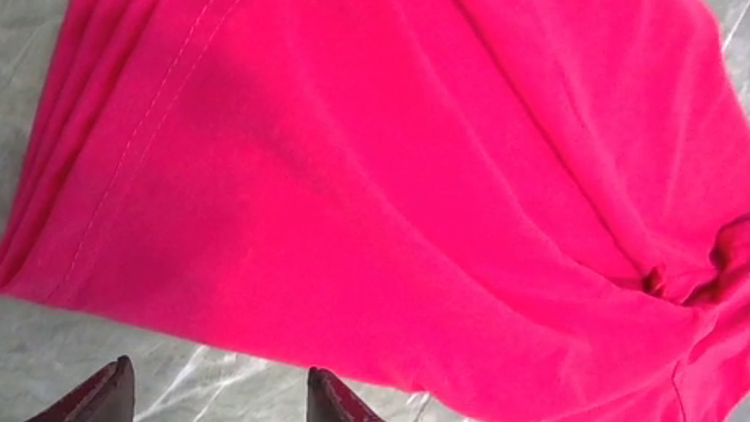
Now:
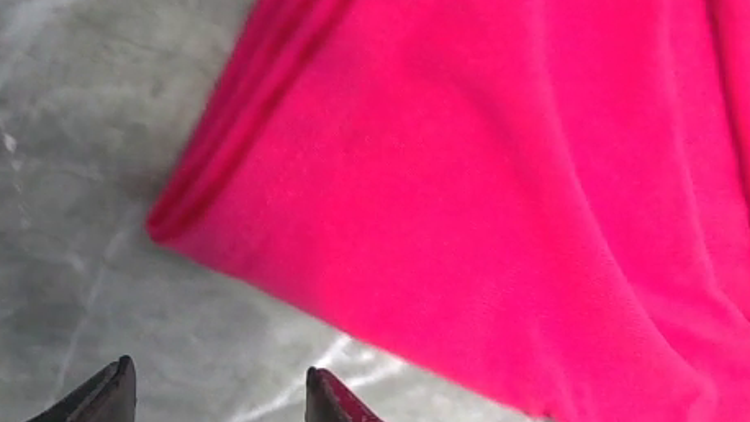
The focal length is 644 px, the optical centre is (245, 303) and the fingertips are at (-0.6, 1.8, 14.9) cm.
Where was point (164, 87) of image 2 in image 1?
out of view
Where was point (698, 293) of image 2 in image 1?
[546, 264]
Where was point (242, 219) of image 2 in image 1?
[68, 263]
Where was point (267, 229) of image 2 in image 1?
[94, 268]
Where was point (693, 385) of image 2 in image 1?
[558, 345]
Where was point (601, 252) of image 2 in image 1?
[425, 247]
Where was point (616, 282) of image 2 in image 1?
[443, 268]
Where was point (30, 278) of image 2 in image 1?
out of view
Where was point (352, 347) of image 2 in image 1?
[212, 353]
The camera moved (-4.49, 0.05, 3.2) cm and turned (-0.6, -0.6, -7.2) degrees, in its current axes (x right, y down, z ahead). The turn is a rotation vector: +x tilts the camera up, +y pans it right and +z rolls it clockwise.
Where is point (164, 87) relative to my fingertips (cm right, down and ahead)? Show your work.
Match in image 1: out of view, so can't triangulate
Estimated depth ≈ 13.2 cm
Right of the camera = (x - centre x) × depth / focal length = (164 - 245) × 13.2 / 644 = -1.7 cm
Down from the camera = (y - centre y) × depth / focal length = (87 - 303) × 13.2 / 644 = -4.4 cm
Offset = (right, down, depth) - fingertips = (-1.7, -4.4, 13.2) - (-0.6, 1.8, 14.9) = (-1.1, -6.2, -1.7) cm
Between the fingers? no
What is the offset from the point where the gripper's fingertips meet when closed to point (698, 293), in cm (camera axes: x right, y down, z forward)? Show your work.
Match in image 1: (546, 264)
Lens distortion: small
With the camera's turn undone = (546, 264) rotated by (0.6, 0.6, 7.2) degrees = (557, 296)
Disparity in x = 557 - 698 = -141 px
Pixels from centre = 557 - 245 = 312 px
Depth = (focal length × move right - pixels from centre × move ahead) / disparity = (644 × (-4.49) - 312 × 3.2) / (-141) = (-2891.56 - 998.4) / (-141) = -3889.96 / (-141) = 27.6 cm
Right of the camera ≈ 19.7 cm
Down from the camera ≈ -0.4 cm
Offset = (right, down, depth) - fingertips = (19.7, -0.4, 27.6) - (-0.6, 1.8, 14.9) = (20.3, -2.2, 12.7) cm
Between the fingers? no
